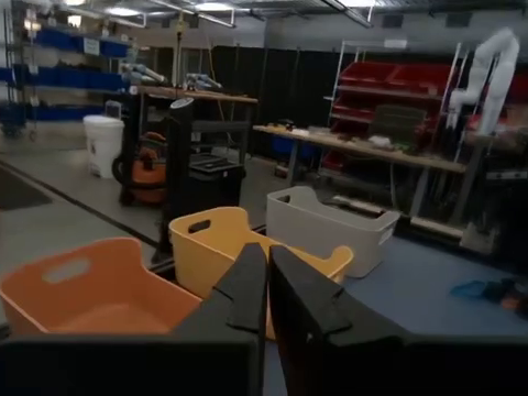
**What's the forward offset of the orange basket at pixel (84, 292) from the fingertips along the tool axis?
A: 21 cm
B: 12 cm**
A

**Operator question: how far should I jog the arm left/right and up/down to center on the orange basket at pixel (84, 292)?
A: 17 cm to the left; 16 cm down
B: 17 cm to the right; 16 cm down
C: 17 cm to the left; 16 cm up
D: 17 cm to the right; 16 cm up**
A

**Robot, how far forward along the gripper's axis is the grey basket at pixel (316, 227) from your fingertips?
A: 40 cm
B: 4 cm
C: 9 cm
D: 19 cm**
A

**From the camera, how far is the yellow basket at pixel (210, 232)?
A: 73 cm
B: 36 cm
C: 51 cm**
C

